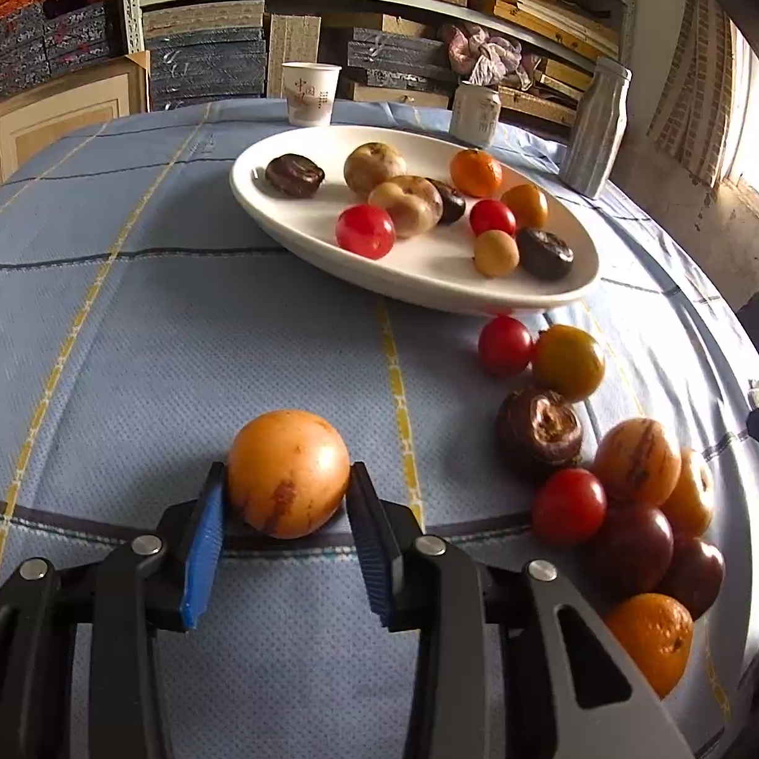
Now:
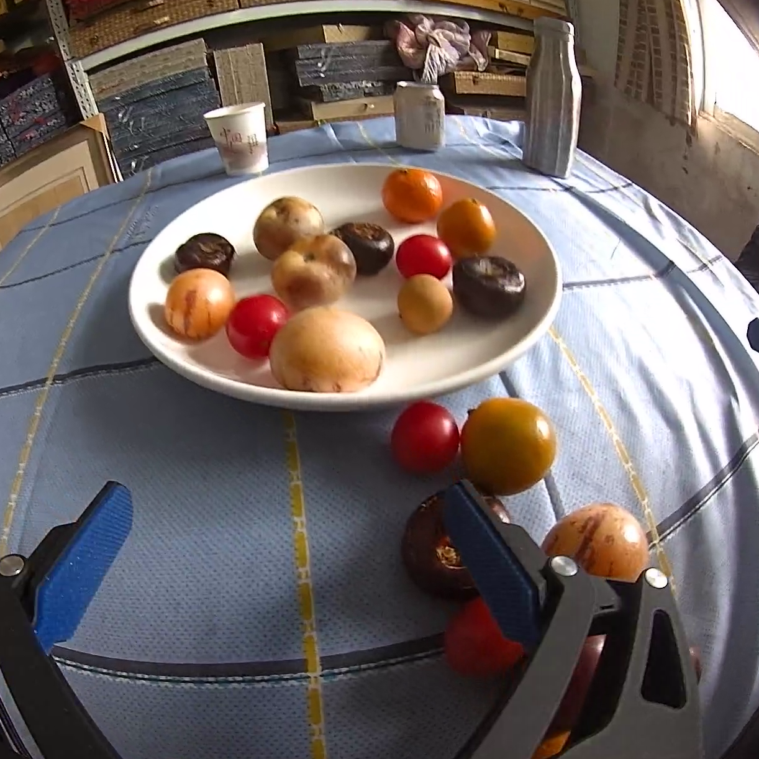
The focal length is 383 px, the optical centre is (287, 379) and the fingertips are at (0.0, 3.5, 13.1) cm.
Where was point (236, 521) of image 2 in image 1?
[340, 393]
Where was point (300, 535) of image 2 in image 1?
[401, 411]
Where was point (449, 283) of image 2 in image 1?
[509, 245]
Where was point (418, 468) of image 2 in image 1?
[500, 370]
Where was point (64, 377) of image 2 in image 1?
[133, 254]
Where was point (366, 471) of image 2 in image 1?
[452, 367]
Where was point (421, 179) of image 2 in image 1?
[488, 161]
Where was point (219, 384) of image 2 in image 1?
[343, 264]
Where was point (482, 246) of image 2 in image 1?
[538, 223]
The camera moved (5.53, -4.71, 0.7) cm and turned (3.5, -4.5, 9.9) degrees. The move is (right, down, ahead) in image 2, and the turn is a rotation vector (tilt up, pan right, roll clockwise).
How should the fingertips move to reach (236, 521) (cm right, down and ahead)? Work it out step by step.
In image 1: (340, 393)
Lens distortion: small
With the camera's turn undone = (340, 393) rotated by (-3.5, 4.5, -9.9) degrees = (375, 405)
Parallax in x = 375 - 236 = 139 px
Pixels from centre = 375 - 287 = 88 px
Depth = (focal length * move right - pixels from centre * move ahead) / parallax = (383 * 5.53 - 88 * 0.7) / 139 = (2117.99 - 61.6) / 139 = 2056.39 / 139 = 14.8 cm
Right of the camera ≈ -2.1 cm
Down from the camera ≈ 5.8 cm
Offset = (right, down, depth) - fingertips = (-2.1, 5.8, 14.8) - (0.0, 3.5, 13.1) = (-2.1, 2.3, 1.7) cm
Would closing now pinch that exact spot? no
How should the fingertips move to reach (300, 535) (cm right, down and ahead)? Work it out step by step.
In image 1: (401, 411)
Lens distortion: small
With the camera's turn undone = (401, 411) rotated by (-3.5, 4.5, -9.9) degrees = (441, 412)
Parallax in x = 441 - 300 = 141 px
Pixels from centre = 441 - 287 = 154 px
Depth = (focal length * move right - pixels from centre * move ahead) / parallax = (383 * 5.53 - 154 * 0.7) / 141 = (2117.99 - 107.8) / 141 = 2010.19 / 141 = 14.3 cm
Right of the camera ≈ 0.5 cm
Down from the camera ≈ 6.2 cm
Offset = (right, down, depth) - fingertips = (0.5, 6.2, 14.3) - (0.0, 3.5, 13.1) = (0.5, 2.7, 1.2) cm
Would closing now pinch that exact spot? no
